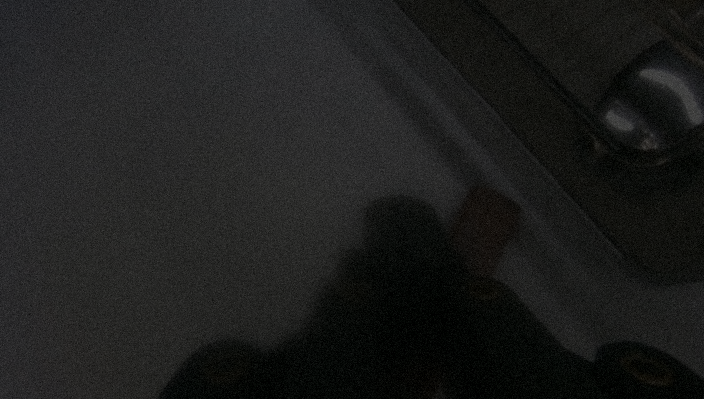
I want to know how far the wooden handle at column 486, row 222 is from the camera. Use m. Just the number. 0.108
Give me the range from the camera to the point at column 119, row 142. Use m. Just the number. 0.138
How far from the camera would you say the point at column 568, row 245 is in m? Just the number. 0.115
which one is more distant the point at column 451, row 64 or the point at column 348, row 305 point at column 451, row 64
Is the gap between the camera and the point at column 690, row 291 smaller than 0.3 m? Yep
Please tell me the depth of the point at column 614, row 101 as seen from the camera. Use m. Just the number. 0.120
